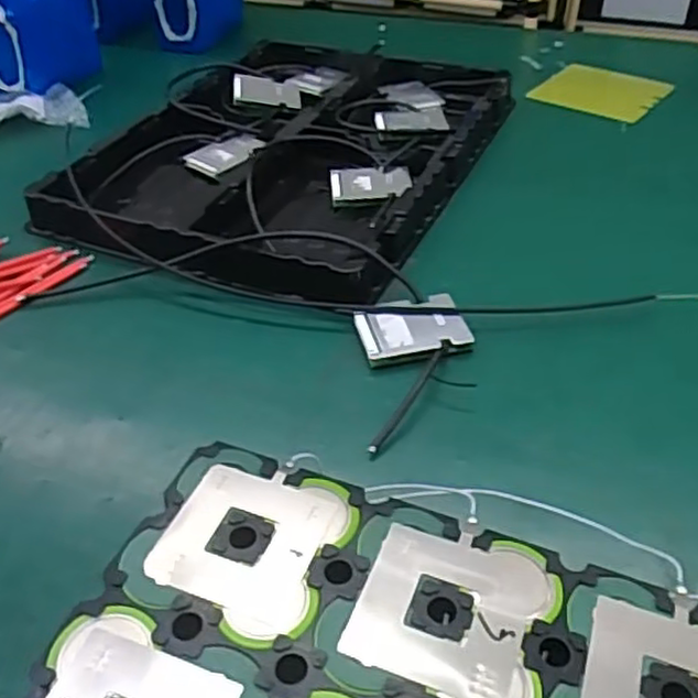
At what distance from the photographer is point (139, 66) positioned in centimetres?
104.8

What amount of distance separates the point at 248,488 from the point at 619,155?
0.699 metres

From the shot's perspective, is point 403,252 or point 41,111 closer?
point 403,252

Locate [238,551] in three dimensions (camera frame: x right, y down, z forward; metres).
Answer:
(-0.036, 0.066, 0.243)

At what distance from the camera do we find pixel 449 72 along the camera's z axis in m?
0.915

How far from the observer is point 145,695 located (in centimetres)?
20.6

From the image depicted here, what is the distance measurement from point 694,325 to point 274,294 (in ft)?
1.079

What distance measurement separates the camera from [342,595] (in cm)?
23.1

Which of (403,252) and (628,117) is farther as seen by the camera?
(628,117)

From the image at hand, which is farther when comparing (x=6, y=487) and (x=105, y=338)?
(x=105, y=338)

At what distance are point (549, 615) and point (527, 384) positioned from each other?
12.09 inches

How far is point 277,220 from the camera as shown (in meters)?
0.721

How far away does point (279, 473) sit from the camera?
26.8 cm

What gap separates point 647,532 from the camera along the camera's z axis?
42.4 centimetres

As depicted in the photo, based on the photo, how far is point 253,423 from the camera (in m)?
0.510

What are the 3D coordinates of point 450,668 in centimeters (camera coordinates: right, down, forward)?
(2.9, 9.2, 21.4)

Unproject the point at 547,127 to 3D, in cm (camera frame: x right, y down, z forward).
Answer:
(23.1, -25.8, 86.5)

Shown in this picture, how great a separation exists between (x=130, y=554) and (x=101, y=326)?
14.80 inches

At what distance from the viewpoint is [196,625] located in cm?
22.3

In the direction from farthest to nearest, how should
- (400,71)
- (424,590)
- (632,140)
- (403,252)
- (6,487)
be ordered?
(400,71) → (632,140) → (403,252) → (6,487) → (424,590)

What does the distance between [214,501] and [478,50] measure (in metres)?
0.931

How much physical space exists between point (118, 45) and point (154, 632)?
1023 mm

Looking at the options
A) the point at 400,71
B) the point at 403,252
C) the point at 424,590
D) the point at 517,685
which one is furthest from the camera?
the point at 400,71
